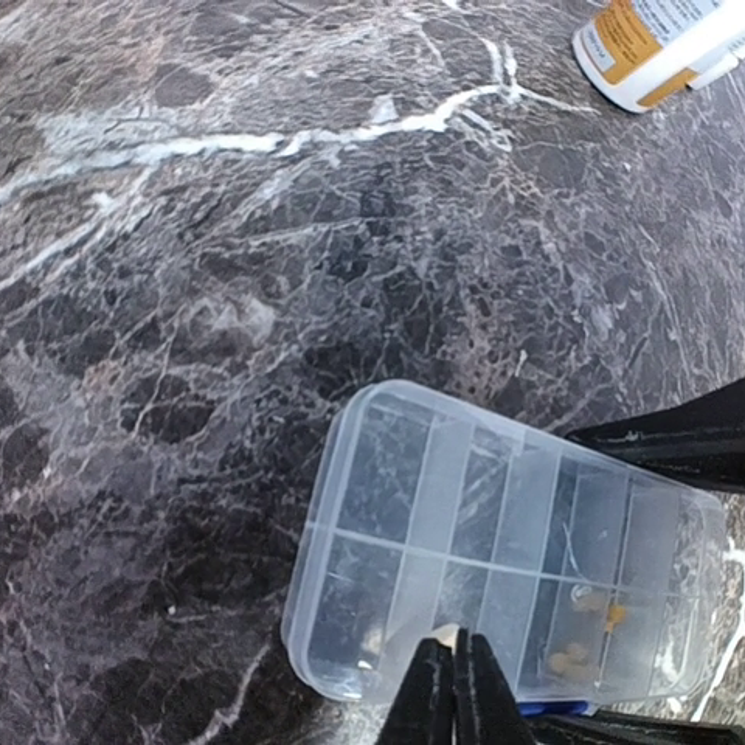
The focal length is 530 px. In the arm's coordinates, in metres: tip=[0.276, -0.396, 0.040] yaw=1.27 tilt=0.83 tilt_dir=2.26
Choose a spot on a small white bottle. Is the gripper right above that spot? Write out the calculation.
Small white bottle: pixel (643, 50)
Where the gripper would land: (399, 632)
Error right in the image ≈ 0.089 m
Error up in the image ≈ 0.197 m
Image right, in the arm's axes = (cos(yaw), sin(yaw)) = (cos(1.27), sin(1.27)) = (0.296, 0.955)
Image up, in the arm's axes = (-sin(yaw), cos(yaw)) = (-0.955, 0.296)
Move = error right × image right + error up × image up = 0.089 × (0.296, 0.955) + 0.197 × (-0.955, 0.296) = (-0.162, 0.143) m
New position = tip + move = (0.276, -0.396) + (-0.162, 0.143) = (0.114, -0.253) m
Length of the move = √((-0.162)² + 0.143²) = 0.216 m
Lined up (within 0.02 m)? 0.216 ≥ 0.02, so no
